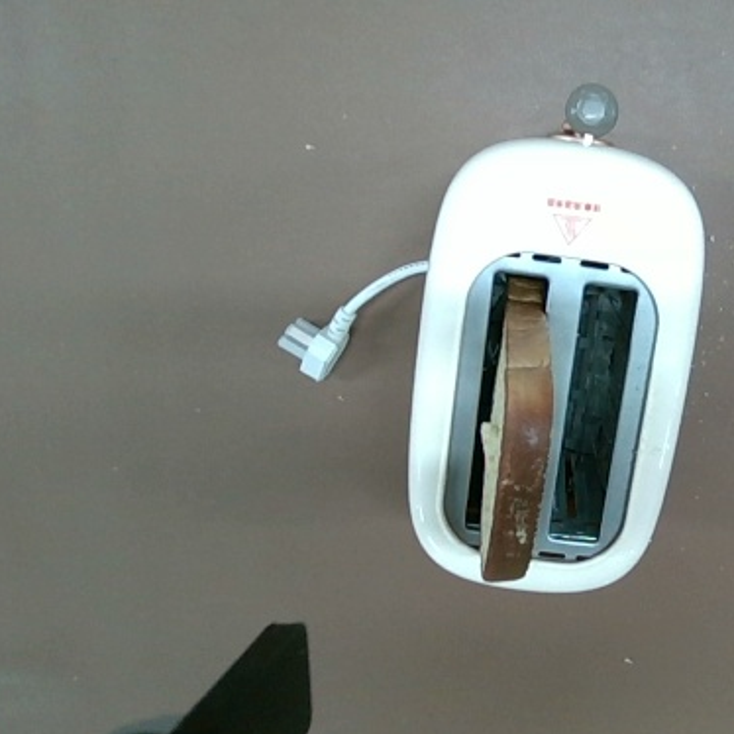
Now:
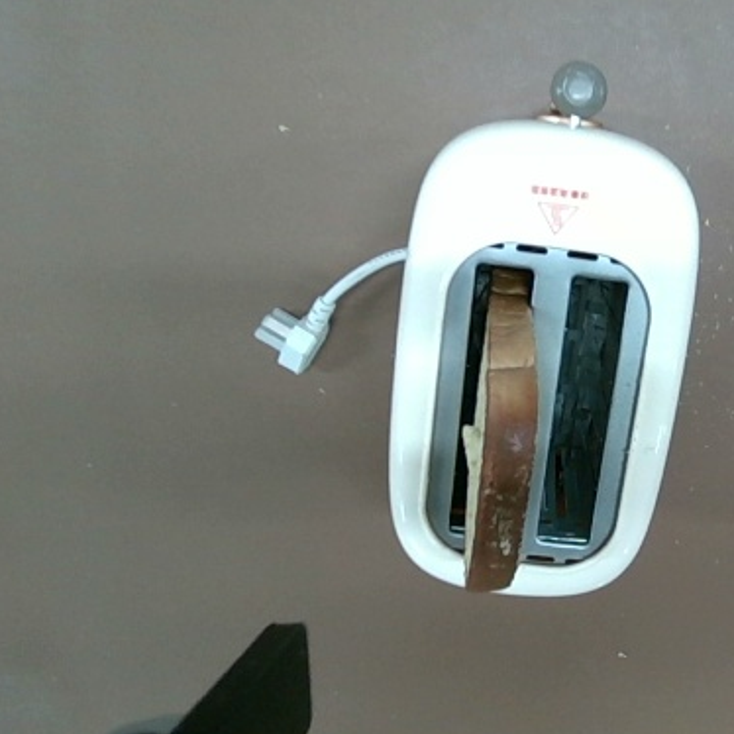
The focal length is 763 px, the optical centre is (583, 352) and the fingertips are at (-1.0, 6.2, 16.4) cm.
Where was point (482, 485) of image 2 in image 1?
[500, 477]
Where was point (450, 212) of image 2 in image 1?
[470, 224]
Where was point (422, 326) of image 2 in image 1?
[443, 332]
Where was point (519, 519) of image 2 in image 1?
[534, 509]
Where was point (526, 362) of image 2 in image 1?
[542, 362]
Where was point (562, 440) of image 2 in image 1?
[572, 446]
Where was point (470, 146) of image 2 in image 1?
[488, 162]
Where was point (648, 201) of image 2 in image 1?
[657, 215]
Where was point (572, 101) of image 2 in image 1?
[585, 120]
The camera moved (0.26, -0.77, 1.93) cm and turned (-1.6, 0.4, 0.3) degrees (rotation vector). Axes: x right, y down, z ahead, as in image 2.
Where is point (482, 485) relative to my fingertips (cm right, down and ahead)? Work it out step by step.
In image 1: (500, 477)
Lens distortion: small
With the camera's turn undone = (500, 477) rotated by (1.6, -0.4, -0.3) degrees = (496, 456)
Shift in y = 456 − 485 = -29 px
Pixels from centre = 456 − 352 = 104 px
Depth = (focal length × move down − pixels from centre × move ahead) ÷ shift = (763 × (-0.77) − 104 × 1.93) ÷ (-29) = (-587.51 − 200.72) ÷ (-29) = -788.23 ÷ (-29) = 27.2 cm
Right of the camera = (x − centre x) × depth ÷ focal length = (482 − 583) × 27.2 ÷ 763 = -3.6 cm
Down from the camera = (y − centre y) × depth ÷ focal length = (485 − 352) × 27.2 ÷ 763 = 4.7 cm
Offset = (right, down, depth) − fingertips = (-3.6, 4.7, 27.2) − (-1.0, 6.2, 16.4) = (-2.6, -1.5, 10.8) cm
Between the fingers? no
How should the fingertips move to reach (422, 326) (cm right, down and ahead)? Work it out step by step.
In image 1: (443, 332)
Lens distortion: small
With the camera's turn undone = (443, 332) rotated by (1.6, -0.4, -0.3) degrees = (437, 311)
Shift in x = 437 − 422 = 15 px
Pixels from centre = 437 − 583 = -146 px
Depth = (focal length × move right − pixels from centre × move ahead) ÷ shift = (763 × 0.26 − (-146) × 1.93) ÷ 15 = (198.38 − (-281.78)) ÷ 15 = 480.16 ÷ 15 = 32.0 cm
Right of the camera = (x − centre x) × depth ÷ focal length = (422 − 583) × 32.0 ÷ 763 = -6.8 cm
Down from the camera = (y − centre y) × depth ÷ focal length = (326 − 352) × 32.0 ÷ 763 = -1.1 cm
Offset = (right, down, depth) − fingertips = (-6.8, -1.1, 32.0) − (-1.0, 6.2, 16.4) = (-5.8, -7.3, 15.6) cm
Between the fingers? no
